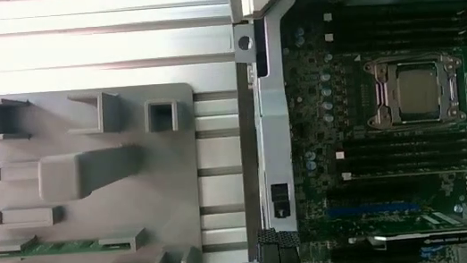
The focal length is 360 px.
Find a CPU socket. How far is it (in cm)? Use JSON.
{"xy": [415, 85], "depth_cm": 35.4}
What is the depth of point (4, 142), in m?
0.359
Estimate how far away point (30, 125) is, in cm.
36.1
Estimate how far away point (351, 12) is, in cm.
36.1
